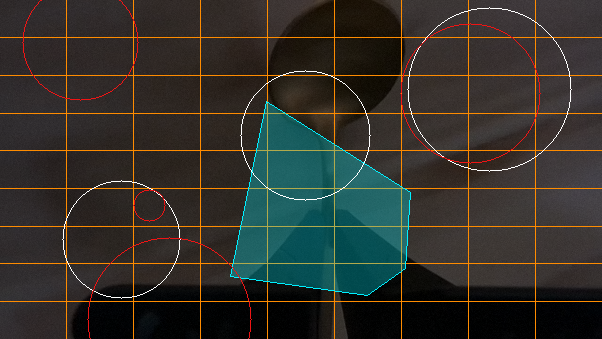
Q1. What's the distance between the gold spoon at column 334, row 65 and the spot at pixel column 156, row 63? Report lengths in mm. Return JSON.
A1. {"answer_mm": 50}

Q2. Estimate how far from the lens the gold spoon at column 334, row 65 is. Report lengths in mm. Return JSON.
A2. {"answer_mm": 92}

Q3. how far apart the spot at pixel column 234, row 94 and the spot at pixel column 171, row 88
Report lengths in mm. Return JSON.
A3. {"answer_mm": 17}

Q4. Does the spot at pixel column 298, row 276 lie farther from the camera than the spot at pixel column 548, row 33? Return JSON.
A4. {"answer": false}

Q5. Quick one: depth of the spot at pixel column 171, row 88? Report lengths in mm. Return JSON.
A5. {"answer_mm": 84}

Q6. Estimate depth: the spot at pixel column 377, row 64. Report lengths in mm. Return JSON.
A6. {"answer_mm": 95}

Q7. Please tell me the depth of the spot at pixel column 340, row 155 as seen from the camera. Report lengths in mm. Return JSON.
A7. {"answer_mm": 107}

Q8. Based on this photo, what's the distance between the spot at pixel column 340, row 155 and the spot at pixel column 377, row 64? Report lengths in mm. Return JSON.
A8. {"answer_mm": 32}

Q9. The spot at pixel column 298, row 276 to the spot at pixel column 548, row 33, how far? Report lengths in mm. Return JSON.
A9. {"answer_mm": 139}

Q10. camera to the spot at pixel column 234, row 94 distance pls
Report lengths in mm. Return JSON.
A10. {"answer_mm": 90}

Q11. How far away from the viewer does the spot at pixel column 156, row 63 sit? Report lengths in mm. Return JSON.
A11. {"answer_mm": 81}

